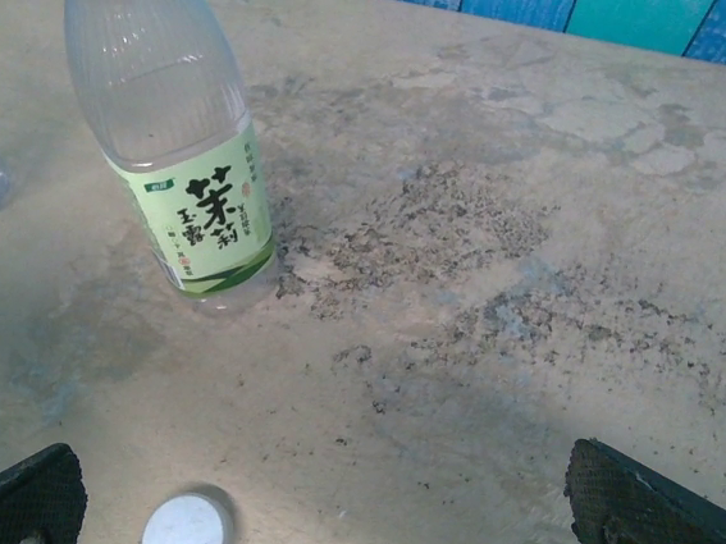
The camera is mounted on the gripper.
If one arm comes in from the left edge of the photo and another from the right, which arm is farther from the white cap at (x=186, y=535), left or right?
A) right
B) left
A
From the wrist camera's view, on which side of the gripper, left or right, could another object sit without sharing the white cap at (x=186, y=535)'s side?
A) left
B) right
B
